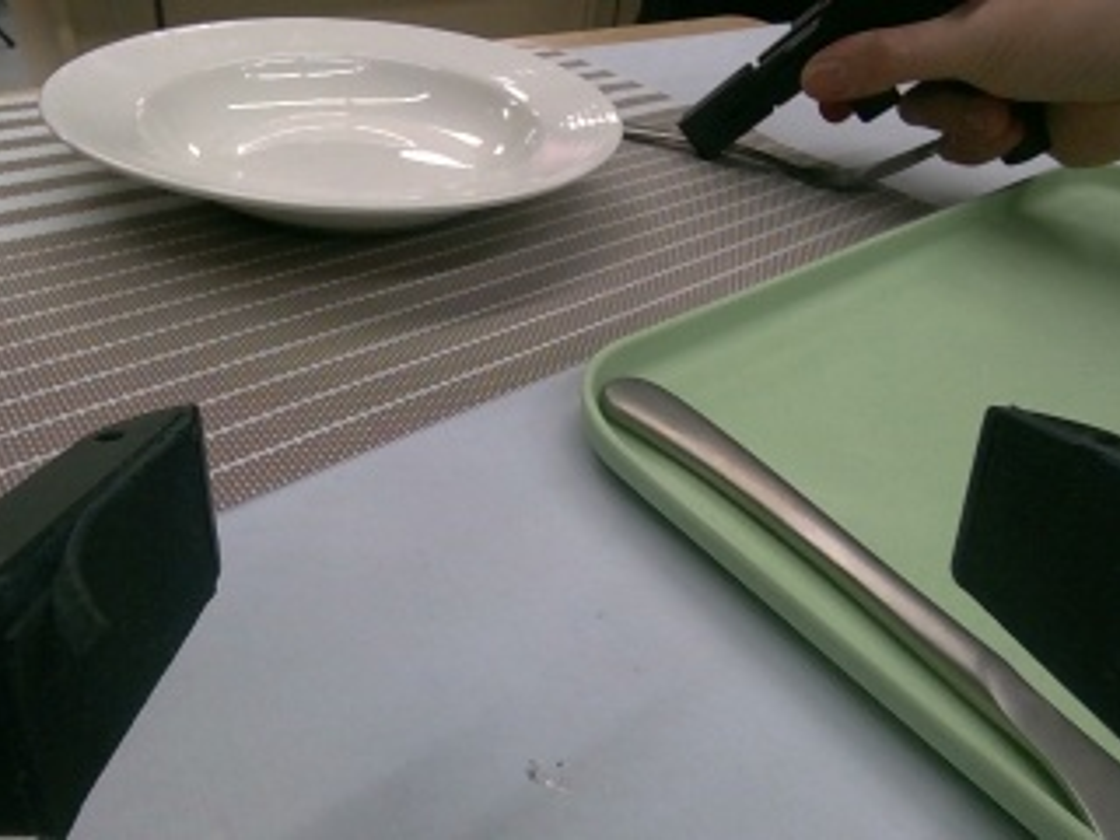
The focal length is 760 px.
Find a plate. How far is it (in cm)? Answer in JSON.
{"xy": [330, 117], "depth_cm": 34.0}
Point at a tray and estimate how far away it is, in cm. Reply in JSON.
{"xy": [852, 334], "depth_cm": 25.2}
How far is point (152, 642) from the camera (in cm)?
7.6
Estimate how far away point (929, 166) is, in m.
0.399
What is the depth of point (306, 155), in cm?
31.2
